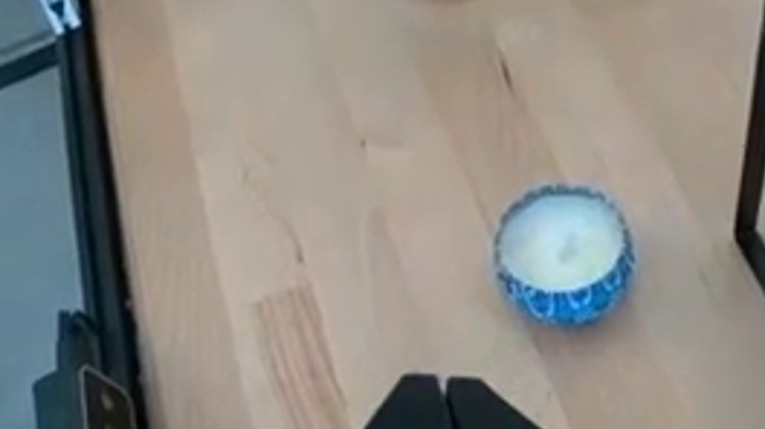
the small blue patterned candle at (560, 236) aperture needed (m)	0.061
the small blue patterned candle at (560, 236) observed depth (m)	0.431
